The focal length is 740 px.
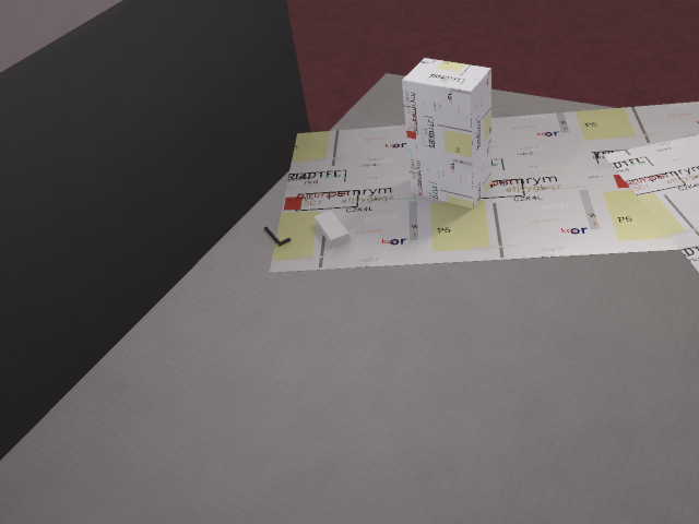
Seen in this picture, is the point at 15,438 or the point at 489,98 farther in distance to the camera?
the point at 15,438

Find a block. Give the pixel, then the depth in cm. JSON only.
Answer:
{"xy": [332, 228], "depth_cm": 93.2}

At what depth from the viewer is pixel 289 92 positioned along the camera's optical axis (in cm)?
135.6

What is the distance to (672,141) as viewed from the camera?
3.290 ft

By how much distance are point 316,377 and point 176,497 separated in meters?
0.182

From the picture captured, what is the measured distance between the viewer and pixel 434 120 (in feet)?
2.921

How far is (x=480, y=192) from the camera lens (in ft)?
3.127

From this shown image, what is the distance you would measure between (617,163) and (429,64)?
0.965ft

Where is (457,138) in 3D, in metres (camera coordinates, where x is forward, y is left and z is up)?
(0.888, -0.130, 0.150)

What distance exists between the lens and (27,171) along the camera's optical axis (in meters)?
0.910

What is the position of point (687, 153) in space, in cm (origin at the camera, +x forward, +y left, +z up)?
(97.8, -44.9, 14.4)

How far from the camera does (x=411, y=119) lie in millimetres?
908

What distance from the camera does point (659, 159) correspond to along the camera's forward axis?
975 millimetres

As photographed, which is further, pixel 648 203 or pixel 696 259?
pixel 648 203

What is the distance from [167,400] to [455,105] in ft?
1.519

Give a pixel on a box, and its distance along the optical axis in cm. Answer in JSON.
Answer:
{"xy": [449, 130], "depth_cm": 88.7}

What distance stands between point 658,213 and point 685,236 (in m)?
0.049

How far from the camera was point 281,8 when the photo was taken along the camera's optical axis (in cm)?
127.1

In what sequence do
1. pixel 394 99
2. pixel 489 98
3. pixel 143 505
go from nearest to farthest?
pixel 143 505, pixel 489 98, pixel 394 99
